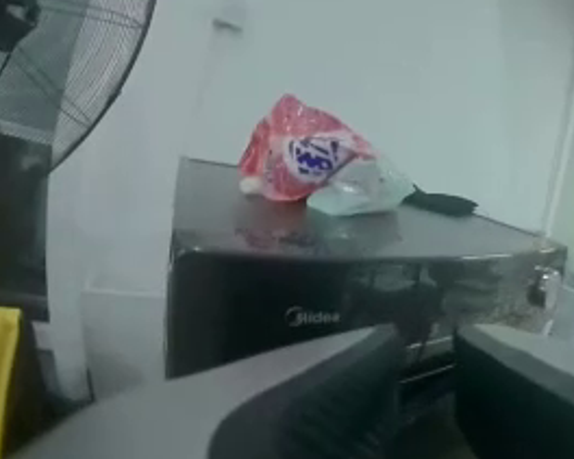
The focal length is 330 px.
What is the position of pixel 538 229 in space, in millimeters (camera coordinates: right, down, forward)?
(1523, 58, 1635)

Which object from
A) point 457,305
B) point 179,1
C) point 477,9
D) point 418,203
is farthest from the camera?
point 477,9

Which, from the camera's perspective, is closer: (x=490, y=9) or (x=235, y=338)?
(x=235, y=338)

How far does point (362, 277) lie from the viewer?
0.911 feet

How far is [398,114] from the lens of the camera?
109.7 cm

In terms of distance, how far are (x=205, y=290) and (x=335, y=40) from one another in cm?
96.7

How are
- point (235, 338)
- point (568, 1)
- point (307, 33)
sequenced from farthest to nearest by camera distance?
point (568, 1) → point (307, 33) → point (235, 338)

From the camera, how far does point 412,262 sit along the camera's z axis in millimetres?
290

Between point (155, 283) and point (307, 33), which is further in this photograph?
point (155, 283)

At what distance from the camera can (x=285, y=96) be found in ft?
1.735

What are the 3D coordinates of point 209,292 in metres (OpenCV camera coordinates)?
(-0.055, 0.044, 0.249)

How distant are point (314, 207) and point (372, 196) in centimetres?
7.9

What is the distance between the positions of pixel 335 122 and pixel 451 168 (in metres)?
0.953

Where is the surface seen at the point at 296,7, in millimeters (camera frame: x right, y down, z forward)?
(-16, -660, 883)

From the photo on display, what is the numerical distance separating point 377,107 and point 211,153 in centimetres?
56.5

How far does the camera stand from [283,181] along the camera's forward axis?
1.475ft

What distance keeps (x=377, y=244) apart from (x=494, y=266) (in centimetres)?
15.4

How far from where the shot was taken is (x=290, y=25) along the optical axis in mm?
899

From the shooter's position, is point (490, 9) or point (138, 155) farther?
point (490, 9)

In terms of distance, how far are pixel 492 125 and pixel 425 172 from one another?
473mm

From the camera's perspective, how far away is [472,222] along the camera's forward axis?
52.9 centimetres

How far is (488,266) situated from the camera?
32.7cm

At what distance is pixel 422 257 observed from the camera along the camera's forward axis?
0.973 feet
